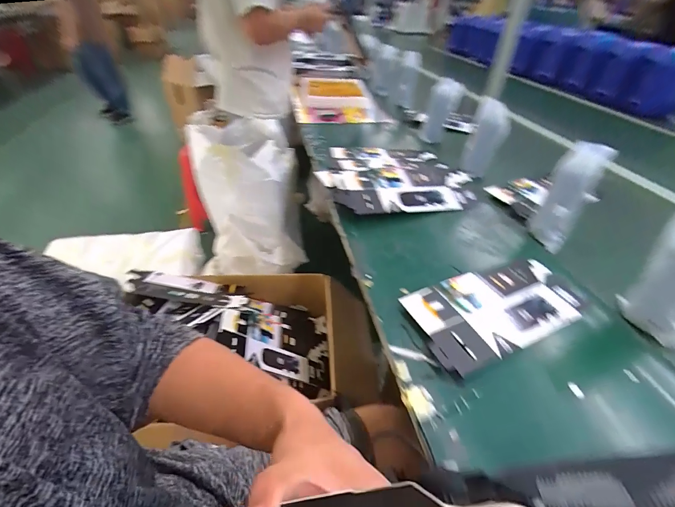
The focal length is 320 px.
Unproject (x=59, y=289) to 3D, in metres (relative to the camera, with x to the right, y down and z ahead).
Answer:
(-0.209, 0.027, 0.238)

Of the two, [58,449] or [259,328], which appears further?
[259,328]

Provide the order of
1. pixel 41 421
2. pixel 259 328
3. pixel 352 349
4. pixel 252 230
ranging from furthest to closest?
pixel 252 230 > pixel 352 349 > pixel 259 328 > pixel 41 421

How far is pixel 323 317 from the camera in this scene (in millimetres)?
1100

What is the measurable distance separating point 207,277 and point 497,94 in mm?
1614

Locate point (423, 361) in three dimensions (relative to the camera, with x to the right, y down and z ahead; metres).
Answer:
(0.122, 0.153, 0.452)

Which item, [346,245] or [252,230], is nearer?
[346,245]

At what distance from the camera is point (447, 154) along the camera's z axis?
1361mm

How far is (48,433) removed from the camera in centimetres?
20.1

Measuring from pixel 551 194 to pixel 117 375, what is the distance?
76.9 centimetres

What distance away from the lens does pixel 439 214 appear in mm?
766

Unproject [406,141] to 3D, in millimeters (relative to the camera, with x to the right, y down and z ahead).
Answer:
(280, -450, 1279)

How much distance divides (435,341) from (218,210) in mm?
1174

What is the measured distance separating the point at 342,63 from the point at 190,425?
2.095 m

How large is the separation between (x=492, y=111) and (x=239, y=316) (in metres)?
0.922

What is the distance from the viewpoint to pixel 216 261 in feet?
4.520

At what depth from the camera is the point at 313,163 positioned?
1.038 m

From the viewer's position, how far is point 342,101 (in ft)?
4.732

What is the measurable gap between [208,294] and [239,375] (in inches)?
27.02

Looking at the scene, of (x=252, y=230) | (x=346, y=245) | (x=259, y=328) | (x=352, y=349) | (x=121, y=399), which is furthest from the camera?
(x=252, y=230)

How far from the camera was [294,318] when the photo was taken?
108.8cm

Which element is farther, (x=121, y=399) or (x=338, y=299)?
(x=338, y=299)

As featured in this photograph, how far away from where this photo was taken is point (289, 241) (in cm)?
139.5
